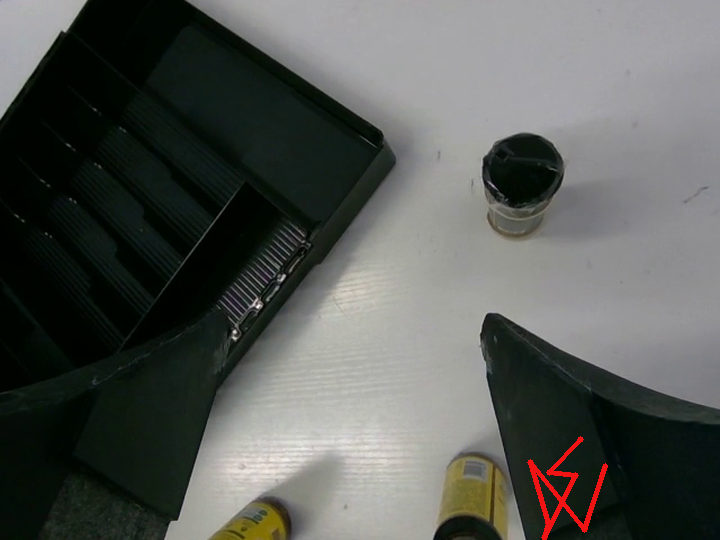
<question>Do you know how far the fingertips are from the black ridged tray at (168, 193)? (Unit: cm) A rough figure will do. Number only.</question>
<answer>32</answer>
